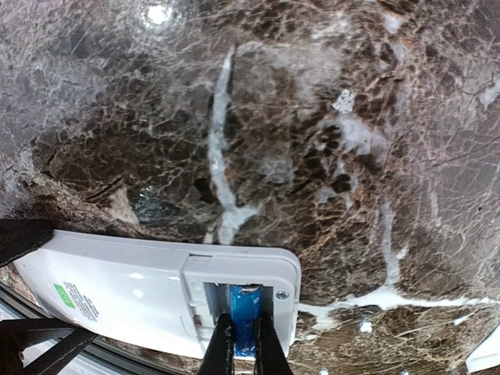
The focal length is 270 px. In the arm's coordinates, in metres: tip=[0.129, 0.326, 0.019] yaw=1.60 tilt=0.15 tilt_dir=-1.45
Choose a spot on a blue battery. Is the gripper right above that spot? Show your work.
Blue battery: at (245, 298)
Where the gripper would land: (243, 323)
Gap right in the image ≈ 0.002 m
Gap up in the image ≈ 0.022 m
Image right, in the arm's axes = (cos(yaw), sin(yaw)) = (cos(1.60), sin(1.60)) = (-0.029, 1.000)
Image up, in the arm's axes = (-sin(yaw), cos(yaw)) = (-1.000, -0.029)
Move = gap right * image right + gap up * image up = 0.002 * (-0.029, 1.000) + 0.022 * (-1.000, -0.029) = (-0.022, 0.001) m
Goal = tip + move = (0.129, 0.326) + (-0.022, 0.001) = (0.107, 0.327) m
Length of the move = sqrt((-0.022)^2 + 0.001^2) = 0.022 m
Lined up (within 0.02 m)? 0.022 >= 0.02, so no
